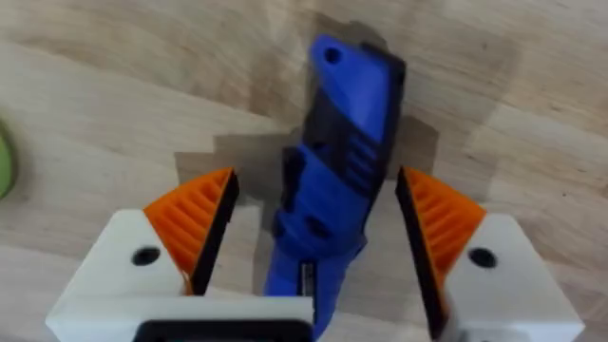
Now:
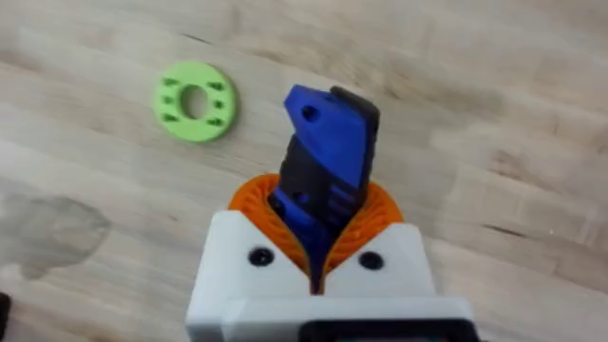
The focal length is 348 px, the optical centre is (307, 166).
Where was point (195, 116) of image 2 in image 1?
out of view
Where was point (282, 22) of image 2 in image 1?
out of view
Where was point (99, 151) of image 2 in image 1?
out of view
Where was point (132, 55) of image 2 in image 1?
out of view
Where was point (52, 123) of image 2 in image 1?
out of view
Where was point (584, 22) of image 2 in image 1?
out of view
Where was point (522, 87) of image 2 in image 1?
[590, 109]
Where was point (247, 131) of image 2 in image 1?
[71, 175]
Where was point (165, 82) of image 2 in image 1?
out of view
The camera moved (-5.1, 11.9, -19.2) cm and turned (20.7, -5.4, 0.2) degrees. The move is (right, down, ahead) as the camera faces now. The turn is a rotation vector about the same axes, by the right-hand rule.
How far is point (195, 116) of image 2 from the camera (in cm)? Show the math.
Same point in image 1: out of view, so can't triangulate
Depth by eye ~ 38.9 cm
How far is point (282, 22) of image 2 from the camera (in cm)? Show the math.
Same point in image 1: out of view, so can't triangulate
Depth by eye ~ 37.6 cm
